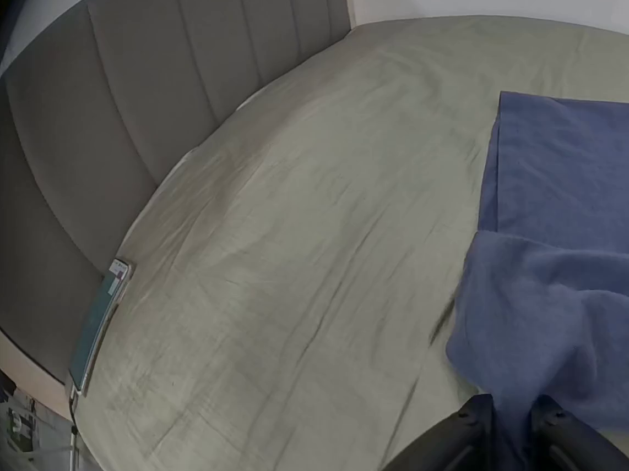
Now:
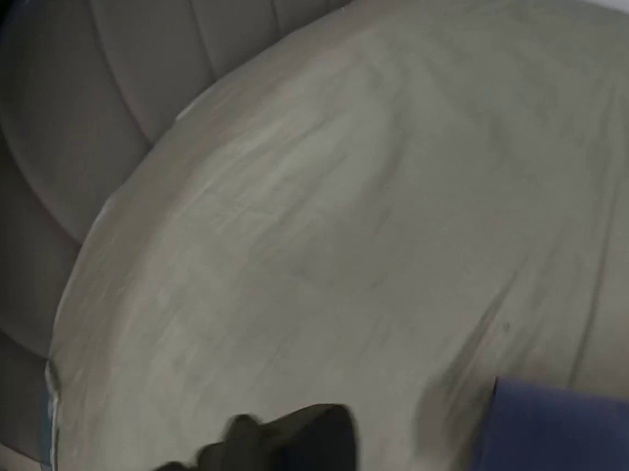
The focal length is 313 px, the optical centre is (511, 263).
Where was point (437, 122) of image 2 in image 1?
[451, 76]
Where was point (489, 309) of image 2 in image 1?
[497, 119]
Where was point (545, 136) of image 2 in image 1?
[508, 76]
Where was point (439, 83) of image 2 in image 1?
[444, 64]
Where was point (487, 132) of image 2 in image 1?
[478, 77]
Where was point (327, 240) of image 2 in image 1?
[412, 111]
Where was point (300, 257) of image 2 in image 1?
[399, 117]
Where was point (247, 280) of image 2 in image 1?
[368, 128]
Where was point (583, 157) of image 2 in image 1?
[529, 81]
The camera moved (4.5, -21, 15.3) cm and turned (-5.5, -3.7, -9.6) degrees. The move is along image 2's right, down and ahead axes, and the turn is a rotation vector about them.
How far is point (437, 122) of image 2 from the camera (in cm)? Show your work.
In image 1: (451, 76)
Lens distortion: too large to triangulate
Estimated depth ≈ 22.1 cm
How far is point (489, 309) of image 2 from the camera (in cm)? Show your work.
In image 1: (497, 119)
Lens distortion: too large to triangulate
Estimated depth ≈ 15.1 cm
